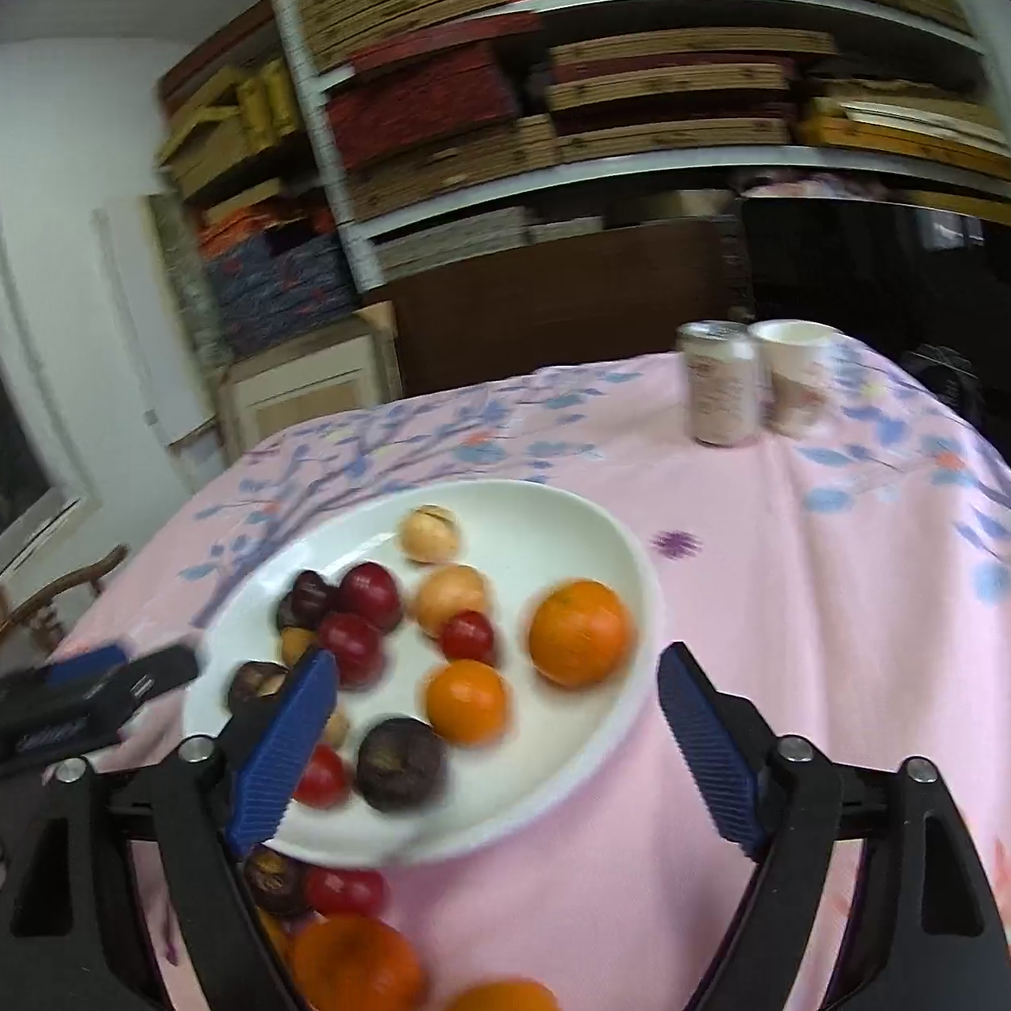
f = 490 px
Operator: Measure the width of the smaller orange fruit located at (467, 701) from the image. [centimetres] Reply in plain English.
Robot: The smaller orange fruit located at (467, 701) is approximately 3 cm in width.
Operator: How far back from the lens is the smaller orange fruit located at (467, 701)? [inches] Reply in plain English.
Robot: The smaller orange fruit located at (467, 701) appears at a camera distance of 7 in.
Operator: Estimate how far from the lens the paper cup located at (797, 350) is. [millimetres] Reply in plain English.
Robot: Relative to the camera, the paper cup located at (797, 350) sits at a depth of 299 mm.
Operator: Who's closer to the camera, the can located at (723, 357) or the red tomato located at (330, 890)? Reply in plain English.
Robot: In this photo, of the can located at (723, 357) and the red tomato located at (330, 890), the one closer to the camera is the red tomato.
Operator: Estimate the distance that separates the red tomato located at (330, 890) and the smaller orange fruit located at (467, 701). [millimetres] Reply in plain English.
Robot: As the crow flies, the red tomato located at (330, 890) to the smaller orange fruit located at (467, 701) is 96 mm.
